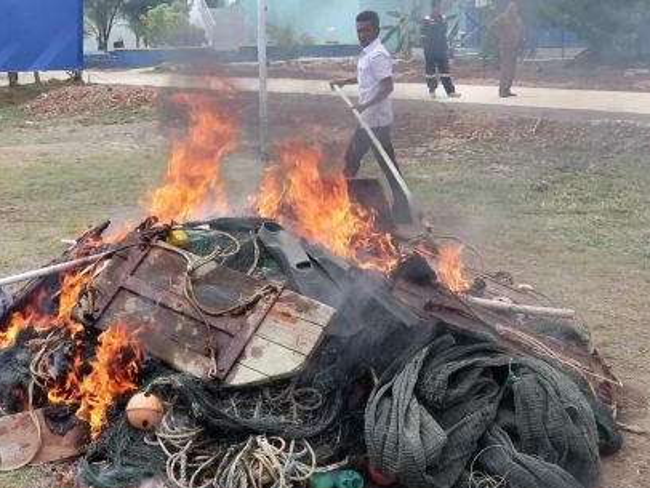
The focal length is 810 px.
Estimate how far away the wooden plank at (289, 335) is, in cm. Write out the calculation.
Edge pixels: (263, 321), (316, 342)
Actual size: about 28.4 cm
Size in the image = sqrt((316 - 263)^2 + (342 - 321)^2) = 57 px
Distance from the camera = focal length * actual size / size in the image = 810 * 28.4 / 57 = 403.6 cm
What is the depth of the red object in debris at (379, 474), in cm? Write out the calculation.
Edge pixels: (366, 461), (393, 483)
Actual size: about 16.2 cm
Size in the image = sqrt((393 - 366)^2 + (483 - 461)^2) = 35 px
Distance from the camera = focal length * actual size / size in the image = 810 * 16.2 / 35 = 374.9 cm
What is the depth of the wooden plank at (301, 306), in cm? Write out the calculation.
Edge pixels: (278, 299), (330, 319)
Actual size: about 28.1 cm
Size in the image = sqrt((330 - 278)^2 + (319 - 299)^2) = 56 px
Distance from the camera = focal length * actual size / size in the image = 810 * 28.1 / 56 = 406.4 cm
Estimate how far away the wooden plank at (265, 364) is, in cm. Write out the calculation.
Edge pixels: (224, 383), (305, 356)
Actual size: about 41.7 cm
Size in the image = sqrt((305 - 224)^2 + (383 - 356)^2) = 85 px
Distance from the camera = focal length * actual size / size in the image = 810 * 41.7 / 85 = 397.4 cm
